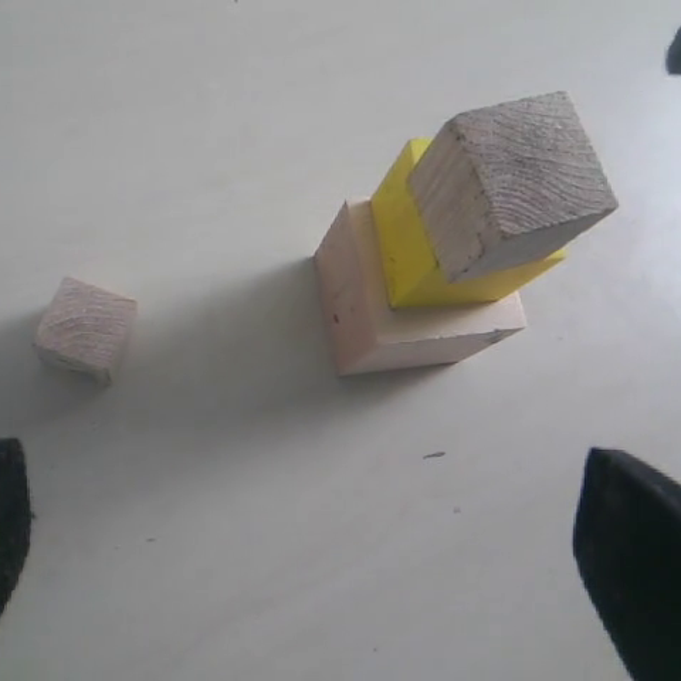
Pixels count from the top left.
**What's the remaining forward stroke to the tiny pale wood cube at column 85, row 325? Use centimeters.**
22.1

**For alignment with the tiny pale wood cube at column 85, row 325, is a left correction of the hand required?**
Yes.

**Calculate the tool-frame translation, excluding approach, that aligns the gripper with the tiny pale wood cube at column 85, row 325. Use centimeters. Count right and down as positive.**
[-11.0, 5.7]

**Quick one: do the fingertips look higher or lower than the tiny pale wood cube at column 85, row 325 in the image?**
Lower.

